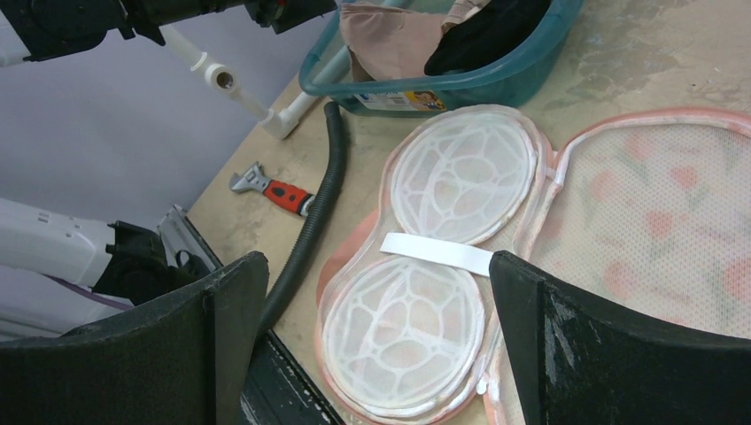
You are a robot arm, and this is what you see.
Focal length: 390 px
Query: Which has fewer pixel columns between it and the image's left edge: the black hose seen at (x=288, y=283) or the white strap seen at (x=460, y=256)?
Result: the black hose
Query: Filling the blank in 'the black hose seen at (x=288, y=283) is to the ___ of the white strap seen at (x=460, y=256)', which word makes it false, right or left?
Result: right
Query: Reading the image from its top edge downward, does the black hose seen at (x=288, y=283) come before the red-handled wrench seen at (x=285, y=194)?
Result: no
